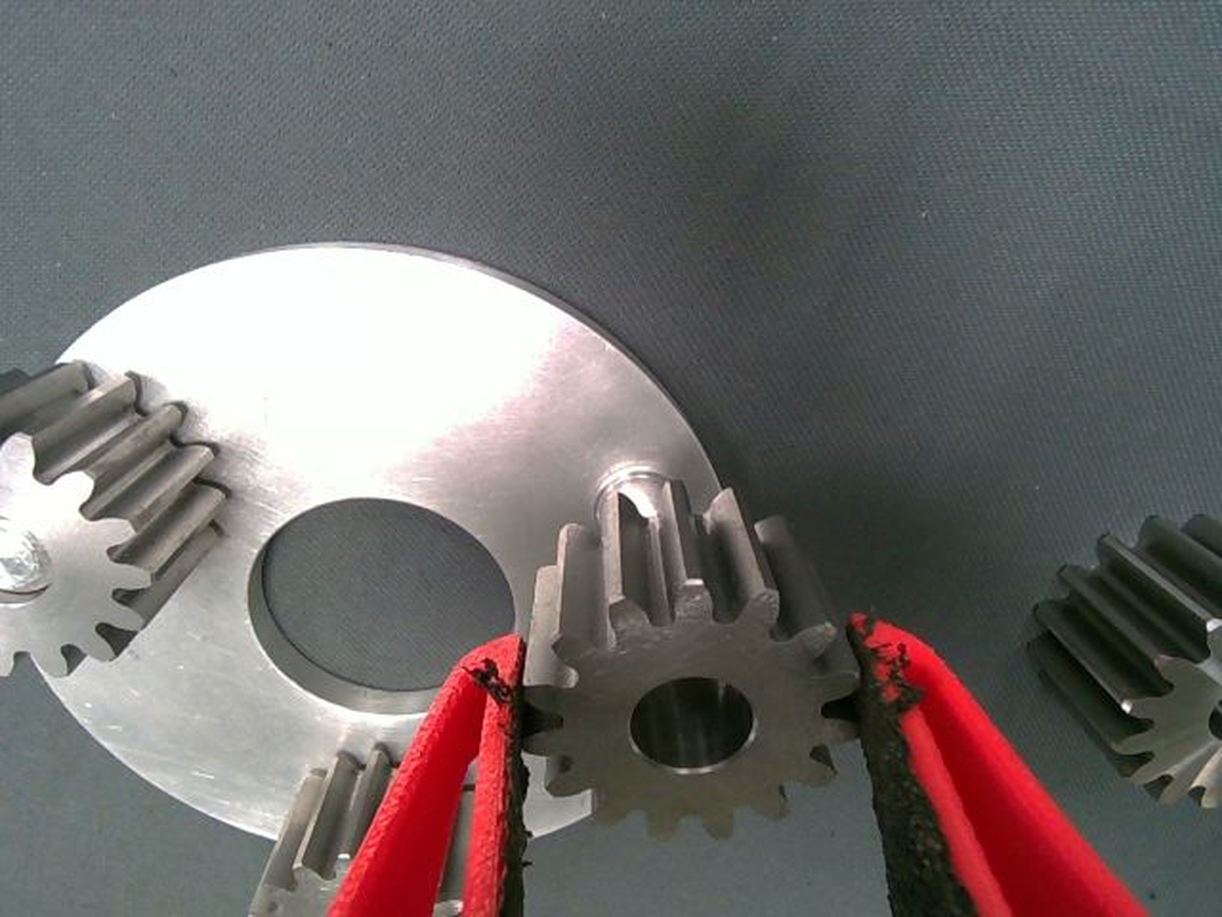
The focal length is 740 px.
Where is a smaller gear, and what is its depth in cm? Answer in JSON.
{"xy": [107, 511], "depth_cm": 10.0}
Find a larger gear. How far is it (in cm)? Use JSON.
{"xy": [701, 658], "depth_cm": 8.1}
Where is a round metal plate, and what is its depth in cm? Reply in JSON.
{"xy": [346, 371], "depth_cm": 11.9}
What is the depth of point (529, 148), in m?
0.114
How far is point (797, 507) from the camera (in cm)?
14.2
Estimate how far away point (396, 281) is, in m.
0.114
